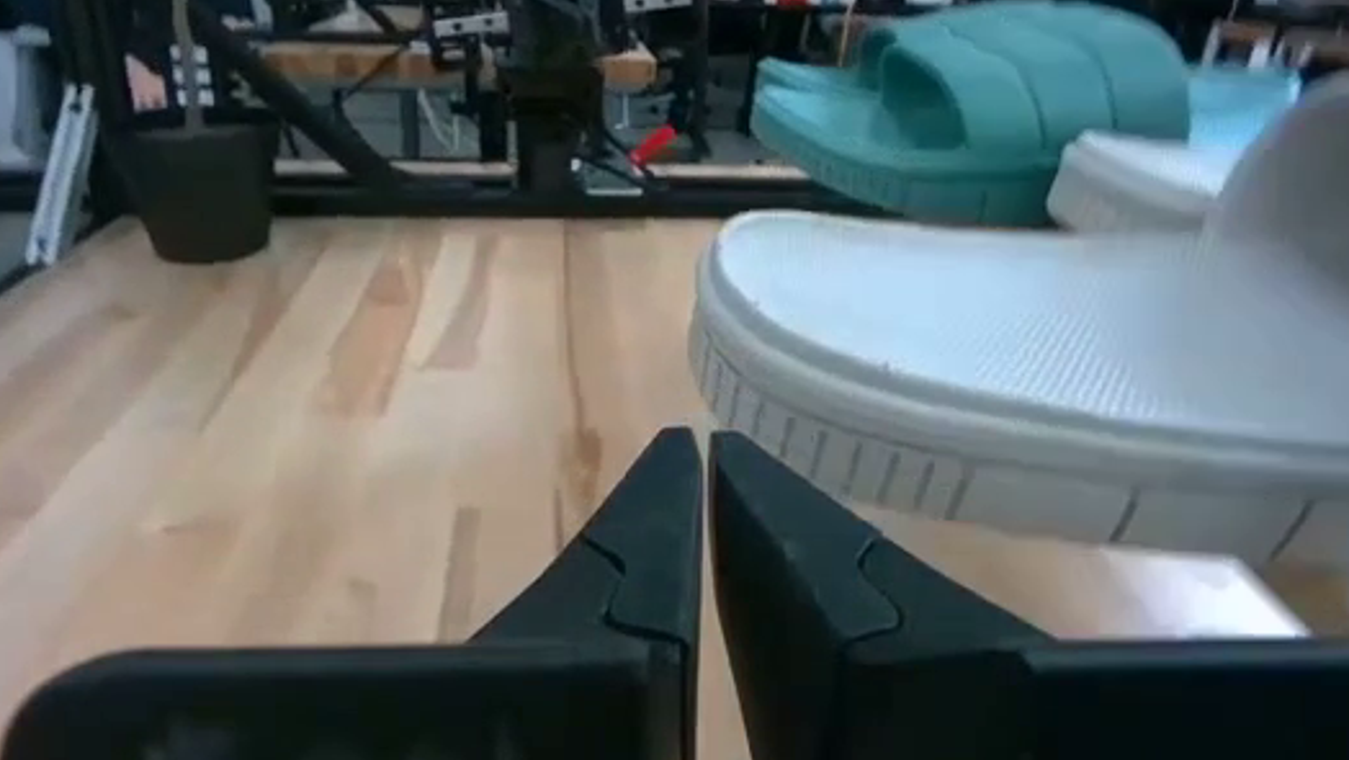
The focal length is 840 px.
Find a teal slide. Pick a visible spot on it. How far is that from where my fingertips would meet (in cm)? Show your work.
Where the fingertips would meet: at (726, 461), depth ≈ 10.9 cm
Teal slide: at (935, 130), depth ≈ 31.4 cm
Forward = object depth - fingertip depth = 31.4 - 10.9 = 20.5 cm
Right of the fingertips ≈ 9.9 cm
Down from the fingertips ≈ -8.9 cm
Straight-line distance = sqrt(forward^2 + right^2 + down^2) = sqrt(20.5^2 + 9.9^2 + (-8.9)^2) = 24.4 cm
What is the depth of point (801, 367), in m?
0.134
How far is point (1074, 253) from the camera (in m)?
0.183
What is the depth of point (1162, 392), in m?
0.133
